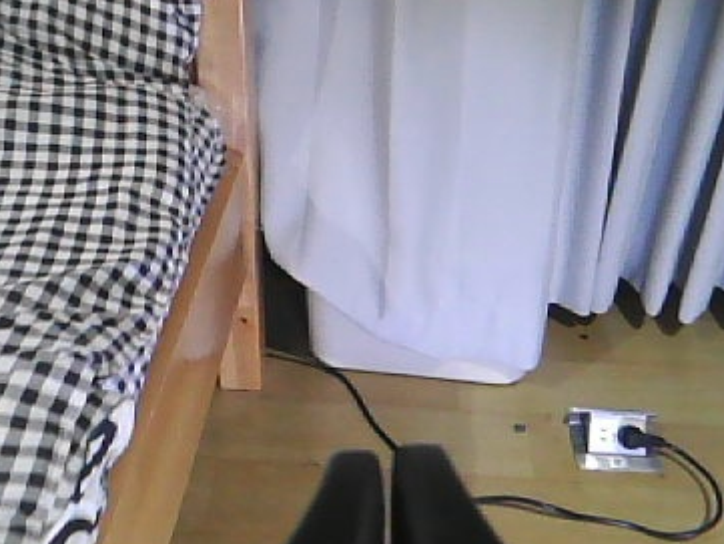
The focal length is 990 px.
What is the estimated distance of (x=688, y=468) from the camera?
1.412 m

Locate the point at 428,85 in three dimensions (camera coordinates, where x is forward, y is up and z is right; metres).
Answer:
(1.266, 0.238, 0.085)

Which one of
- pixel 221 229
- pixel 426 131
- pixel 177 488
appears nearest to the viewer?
pixel 177 488

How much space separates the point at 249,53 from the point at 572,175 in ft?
1.776

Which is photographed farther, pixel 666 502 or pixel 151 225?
pixel 666 502

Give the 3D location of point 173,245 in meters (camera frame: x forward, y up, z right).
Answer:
(0.926, 0.024, -0.175)

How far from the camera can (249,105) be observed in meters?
1.244

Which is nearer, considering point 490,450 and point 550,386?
point 490,450

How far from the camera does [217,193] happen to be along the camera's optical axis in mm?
1164

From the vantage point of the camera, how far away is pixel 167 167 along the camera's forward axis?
0.985 m

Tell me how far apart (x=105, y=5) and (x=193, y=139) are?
0.203m

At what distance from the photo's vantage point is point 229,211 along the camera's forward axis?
119.4 cm

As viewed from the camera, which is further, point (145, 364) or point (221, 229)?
point (221, 229)

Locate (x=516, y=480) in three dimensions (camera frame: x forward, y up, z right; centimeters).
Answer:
(138.4, -29.1, 21.5)

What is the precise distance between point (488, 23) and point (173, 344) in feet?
1.942

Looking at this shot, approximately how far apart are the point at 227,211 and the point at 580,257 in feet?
2.108

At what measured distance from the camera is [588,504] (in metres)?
1.352

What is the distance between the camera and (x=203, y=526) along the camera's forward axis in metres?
1.303

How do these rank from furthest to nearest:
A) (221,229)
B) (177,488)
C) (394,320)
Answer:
(394,320)
(221,229)
(177,488)

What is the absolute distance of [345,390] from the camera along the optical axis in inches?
60.02

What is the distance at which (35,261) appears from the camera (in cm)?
85.1

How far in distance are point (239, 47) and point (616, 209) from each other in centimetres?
65.3

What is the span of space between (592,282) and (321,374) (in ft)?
1.504
